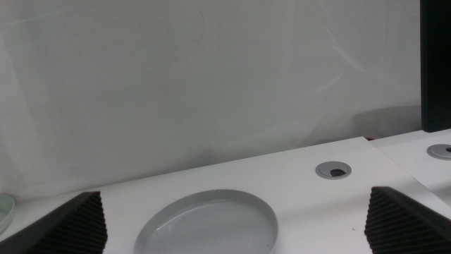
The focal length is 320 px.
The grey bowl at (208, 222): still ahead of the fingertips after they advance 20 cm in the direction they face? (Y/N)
Y.
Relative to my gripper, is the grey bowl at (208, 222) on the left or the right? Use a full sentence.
With the gripper as reference, the grey bowl at (208, 222) sits to the left.
